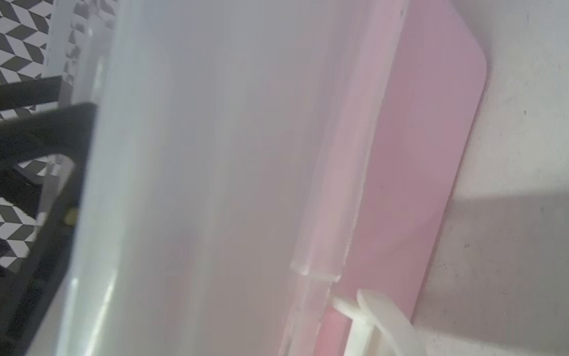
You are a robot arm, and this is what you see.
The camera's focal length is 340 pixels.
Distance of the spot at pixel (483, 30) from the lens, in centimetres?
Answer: 14.5 cm
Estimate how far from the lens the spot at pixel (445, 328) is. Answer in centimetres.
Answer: 13.1 cm
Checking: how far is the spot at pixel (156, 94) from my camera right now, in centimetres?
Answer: 6.1 cm
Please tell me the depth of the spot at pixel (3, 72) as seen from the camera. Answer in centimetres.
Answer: 63.5 cm
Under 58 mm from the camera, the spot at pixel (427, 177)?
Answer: nope
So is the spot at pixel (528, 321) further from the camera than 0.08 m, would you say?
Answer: yep
